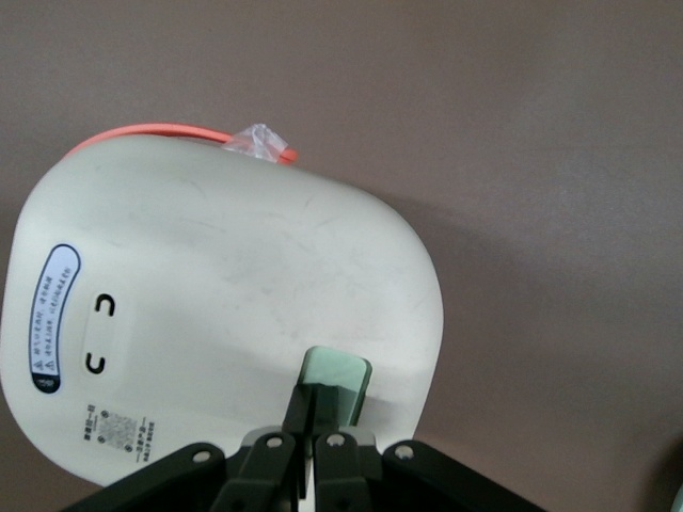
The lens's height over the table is 13.0 inches.
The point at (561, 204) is 0.0 inches above the table.
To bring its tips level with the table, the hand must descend 7.3 inches.
